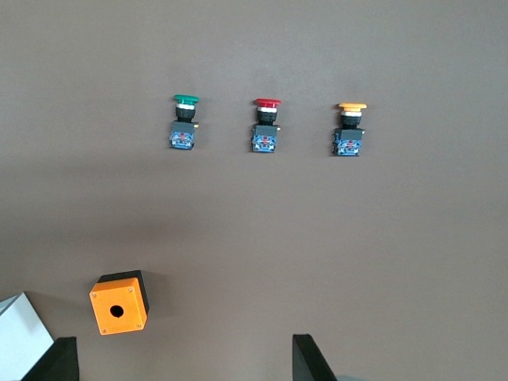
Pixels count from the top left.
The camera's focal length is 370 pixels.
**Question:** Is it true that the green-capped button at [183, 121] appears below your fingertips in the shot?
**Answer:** No.

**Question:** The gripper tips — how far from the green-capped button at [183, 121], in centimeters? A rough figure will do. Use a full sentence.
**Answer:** Distance from the claw tips to the green-capped button at [183, 121] is estimated at 42 cm.

